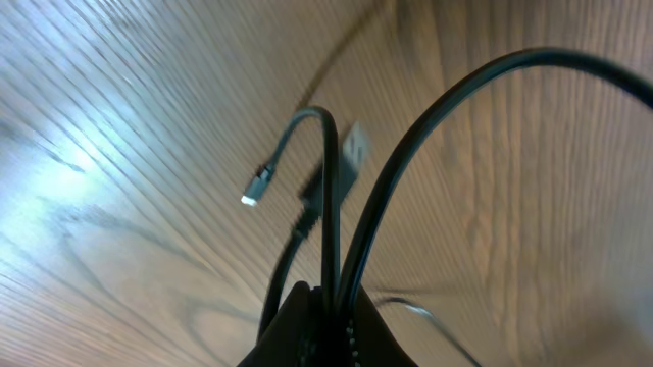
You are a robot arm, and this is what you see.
Of the point at (92, 206) and the point at (573, 179), the one nearer the lens is the point at (92, 206).
The depth offset of the point at (59, 50) relative to the point at (292, 309) is 6.9 cm.
In this image, the depth of the point at (70, 63) is roughly 14.8 cm.
The distance from the point at (92, 206) to the point at (70, 63) is 8.3 cm.
Of the point at (99, 20) and the point at (131, 178), the one nearer the lens is the point at (99, 20).
